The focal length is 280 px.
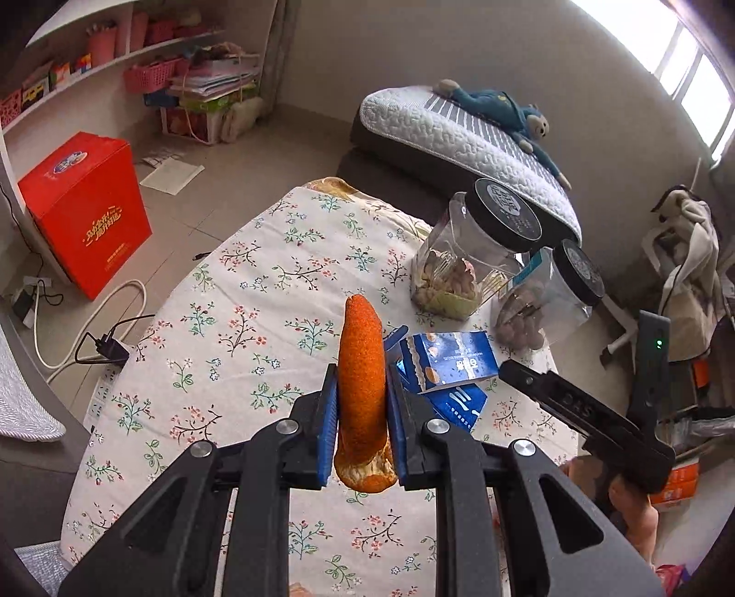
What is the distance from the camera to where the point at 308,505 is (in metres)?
0.207

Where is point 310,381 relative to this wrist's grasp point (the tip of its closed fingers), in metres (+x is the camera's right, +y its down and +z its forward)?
(-0.051, 0.042, 0.141)

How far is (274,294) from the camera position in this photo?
30.9 cm

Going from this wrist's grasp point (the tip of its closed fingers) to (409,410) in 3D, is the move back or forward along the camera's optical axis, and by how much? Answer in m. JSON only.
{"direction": "back", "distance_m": 0.044}

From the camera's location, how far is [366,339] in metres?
0.107

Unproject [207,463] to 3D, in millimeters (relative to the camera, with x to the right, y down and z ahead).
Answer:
(-40, 41, 57)

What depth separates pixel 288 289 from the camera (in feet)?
1.039

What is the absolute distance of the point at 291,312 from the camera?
1.005ft

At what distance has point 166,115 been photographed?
2.452ft

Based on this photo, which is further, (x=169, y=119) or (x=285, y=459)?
(x=169, y=119)

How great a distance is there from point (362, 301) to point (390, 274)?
0.254 metres

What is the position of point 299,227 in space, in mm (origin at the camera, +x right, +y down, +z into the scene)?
(-85, -105, 371)

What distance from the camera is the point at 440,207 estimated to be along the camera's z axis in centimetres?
57.7

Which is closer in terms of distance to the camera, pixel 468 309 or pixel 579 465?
pixel 579 465

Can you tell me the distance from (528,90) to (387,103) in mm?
687

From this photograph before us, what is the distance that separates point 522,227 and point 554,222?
345 millimetres

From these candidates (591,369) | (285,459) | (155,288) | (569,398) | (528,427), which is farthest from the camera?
(591,369)

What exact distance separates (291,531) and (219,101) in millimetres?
1121

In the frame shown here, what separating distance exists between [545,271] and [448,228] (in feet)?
0.452

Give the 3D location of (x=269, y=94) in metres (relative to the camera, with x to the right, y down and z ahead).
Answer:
(-0.384, -0.872, 0.894)

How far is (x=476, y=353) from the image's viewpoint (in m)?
0.277

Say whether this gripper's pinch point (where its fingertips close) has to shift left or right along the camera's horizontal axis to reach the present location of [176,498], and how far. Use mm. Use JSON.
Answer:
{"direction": "left", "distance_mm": 46}

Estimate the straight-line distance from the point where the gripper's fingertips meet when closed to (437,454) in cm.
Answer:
6.6

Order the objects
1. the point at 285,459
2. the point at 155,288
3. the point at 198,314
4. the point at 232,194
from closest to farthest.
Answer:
the point at 285,459, the point at 198,314, the point at 155,288, the point at 232,194

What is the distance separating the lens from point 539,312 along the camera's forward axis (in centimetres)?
30.9

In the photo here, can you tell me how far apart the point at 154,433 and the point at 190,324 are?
0.400 ft

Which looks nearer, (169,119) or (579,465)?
(579,465)
